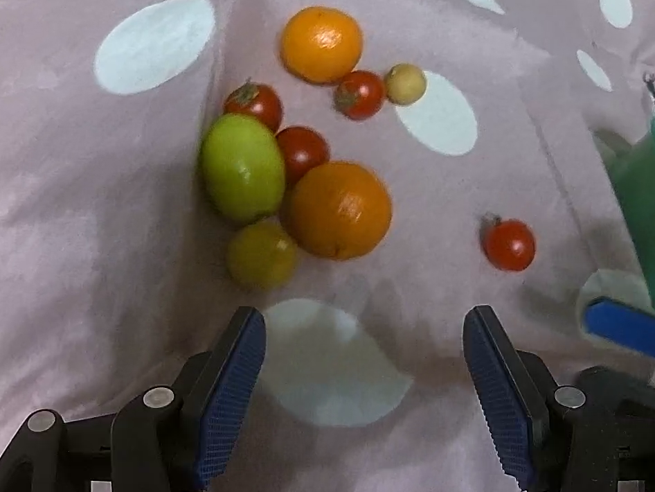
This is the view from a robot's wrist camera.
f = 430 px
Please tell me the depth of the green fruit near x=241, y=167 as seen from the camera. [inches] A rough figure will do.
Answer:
6
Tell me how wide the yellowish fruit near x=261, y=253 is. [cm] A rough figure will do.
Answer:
3
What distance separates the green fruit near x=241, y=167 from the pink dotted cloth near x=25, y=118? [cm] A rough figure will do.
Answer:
11
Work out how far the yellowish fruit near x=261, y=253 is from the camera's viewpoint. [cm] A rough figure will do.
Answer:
16
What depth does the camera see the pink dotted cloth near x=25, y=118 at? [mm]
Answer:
148
